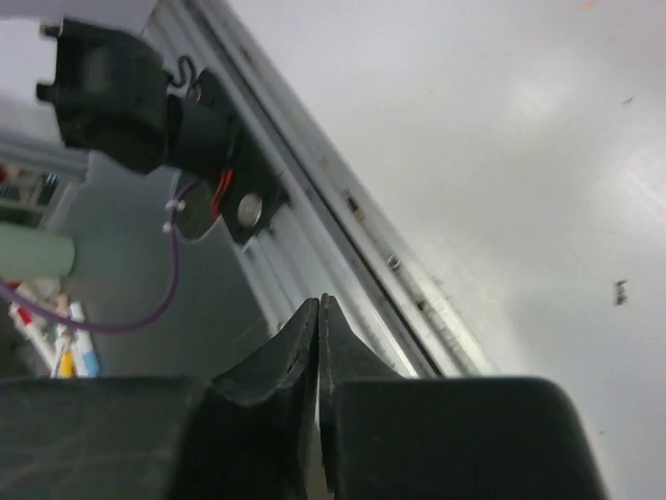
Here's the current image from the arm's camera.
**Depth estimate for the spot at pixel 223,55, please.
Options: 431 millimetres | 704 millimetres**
431 millimetres

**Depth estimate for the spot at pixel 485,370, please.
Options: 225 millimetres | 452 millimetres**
225 millimetres

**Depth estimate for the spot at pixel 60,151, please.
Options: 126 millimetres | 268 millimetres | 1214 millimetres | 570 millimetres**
570 millimetres

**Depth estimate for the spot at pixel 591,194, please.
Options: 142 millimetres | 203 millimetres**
203 millimetres

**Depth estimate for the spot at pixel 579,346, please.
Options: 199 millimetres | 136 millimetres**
199 millimetres

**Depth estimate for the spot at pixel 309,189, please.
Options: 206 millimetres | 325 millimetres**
325 millimetres

